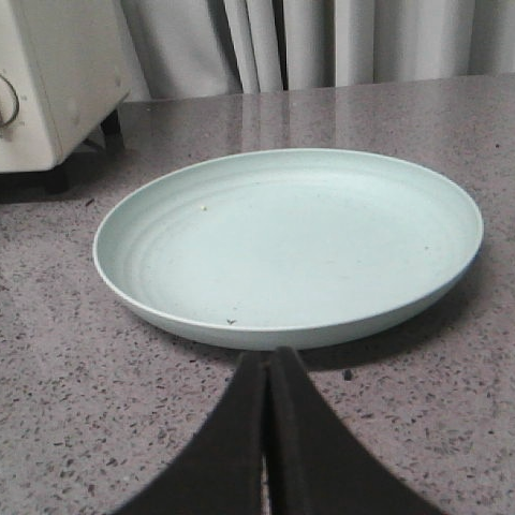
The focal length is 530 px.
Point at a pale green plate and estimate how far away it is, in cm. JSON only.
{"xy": [302, 247], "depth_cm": 29.9}
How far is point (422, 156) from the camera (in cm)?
42.2
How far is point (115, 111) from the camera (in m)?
0.513
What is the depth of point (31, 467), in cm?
18.6
